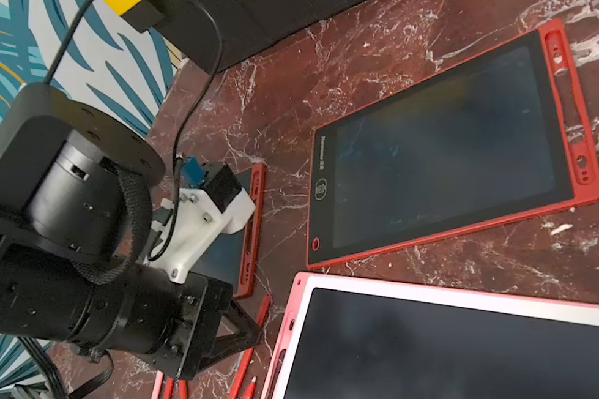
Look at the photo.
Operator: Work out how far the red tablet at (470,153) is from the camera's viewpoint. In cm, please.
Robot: 30.9 centimeters.
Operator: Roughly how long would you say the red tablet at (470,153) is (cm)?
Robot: About 22.2 centimeters.
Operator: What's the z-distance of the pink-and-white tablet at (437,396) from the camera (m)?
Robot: Depth: 0.264 meters.
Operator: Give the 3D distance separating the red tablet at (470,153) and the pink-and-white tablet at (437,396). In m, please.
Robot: Somewhere around 0.166 meters.
